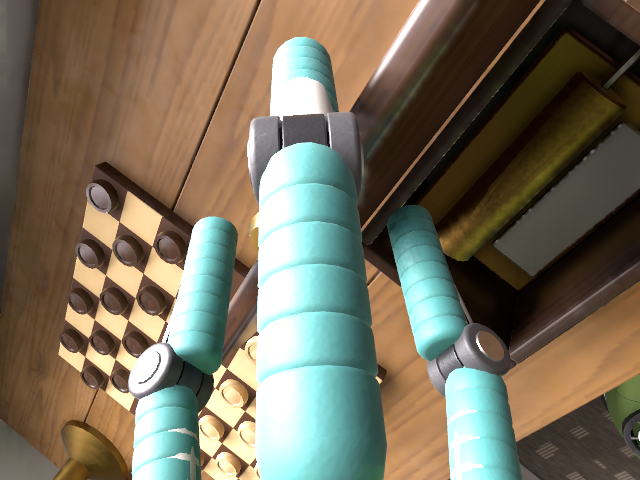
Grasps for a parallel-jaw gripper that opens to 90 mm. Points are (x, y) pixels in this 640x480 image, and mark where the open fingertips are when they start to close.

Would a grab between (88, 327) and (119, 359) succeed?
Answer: Yes

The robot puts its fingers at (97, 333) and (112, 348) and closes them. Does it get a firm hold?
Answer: No

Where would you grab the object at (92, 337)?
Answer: [[90, 322], [118, 359]]

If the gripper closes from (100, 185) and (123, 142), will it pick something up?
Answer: No

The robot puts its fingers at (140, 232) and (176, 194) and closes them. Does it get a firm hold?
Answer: No

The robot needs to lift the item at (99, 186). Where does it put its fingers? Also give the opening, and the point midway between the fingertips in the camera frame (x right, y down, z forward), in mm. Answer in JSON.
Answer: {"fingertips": [[93, 210], [116, 172]], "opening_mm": 59, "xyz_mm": [-186, -41, 419]}

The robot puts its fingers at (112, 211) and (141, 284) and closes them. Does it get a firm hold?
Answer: No

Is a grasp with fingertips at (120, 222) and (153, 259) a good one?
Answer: No

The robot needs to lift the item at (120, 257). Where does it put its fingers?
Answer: [[114, 224], [145, 273]]

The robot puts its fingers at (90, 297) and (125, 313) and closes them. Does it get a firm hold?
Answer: No

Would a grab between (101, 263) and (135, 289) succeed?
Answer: No

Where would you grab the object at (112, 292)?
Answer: [[100, 276], [131, 320]]

